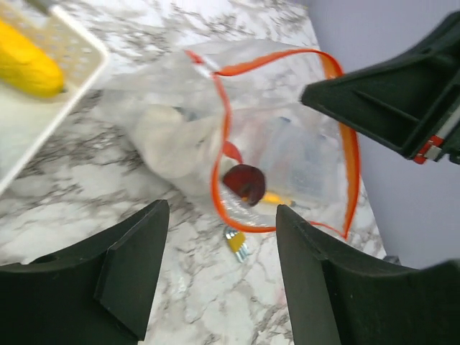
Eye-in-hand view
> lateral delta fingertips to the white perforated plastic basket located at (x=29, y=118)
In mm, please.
Left: 213 mm
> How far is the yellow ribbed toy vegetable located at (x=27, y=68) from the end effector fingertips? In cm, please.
25.8 cm
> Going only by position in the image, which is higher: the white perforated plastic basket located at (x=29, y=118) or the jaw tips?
The white perforated plastic basket located at (x=29, y=118)
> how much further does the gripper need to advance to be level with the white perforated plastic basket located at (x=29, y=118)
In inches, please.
6.3 in
